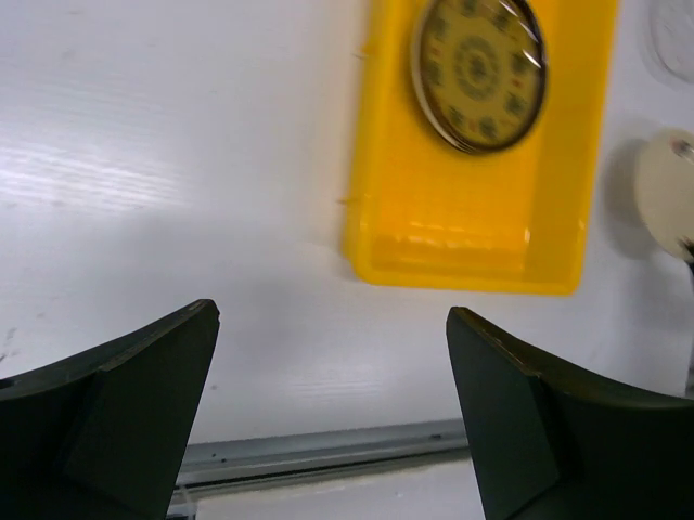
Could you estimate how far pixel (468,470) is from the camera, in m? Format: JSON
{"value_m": 0.450}

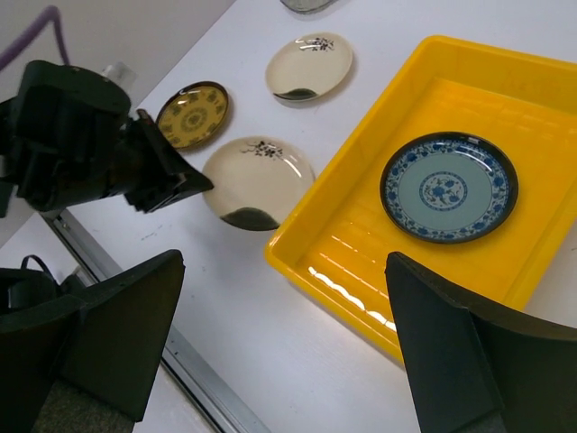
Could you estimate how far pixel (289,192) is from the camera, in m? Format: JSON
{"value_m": 0.488}

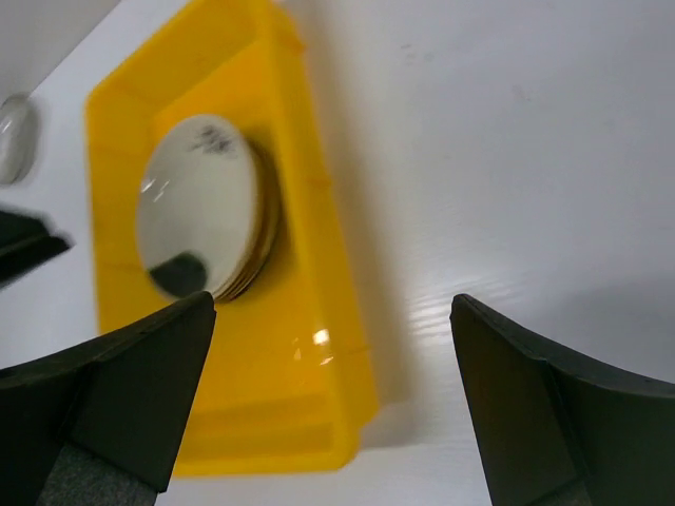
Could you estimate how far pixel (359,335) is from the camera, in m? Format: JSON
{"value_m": 0.283}

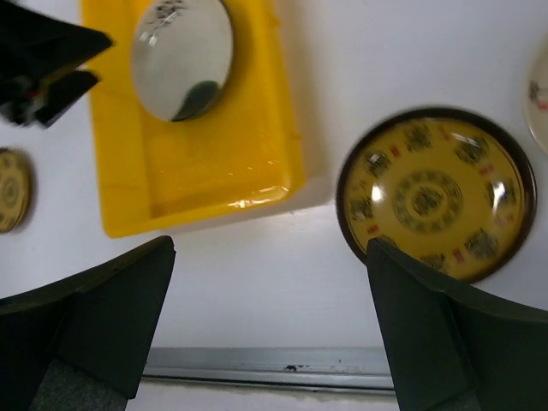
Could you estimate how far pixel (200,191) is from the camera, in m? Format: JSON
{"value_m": 0.399}

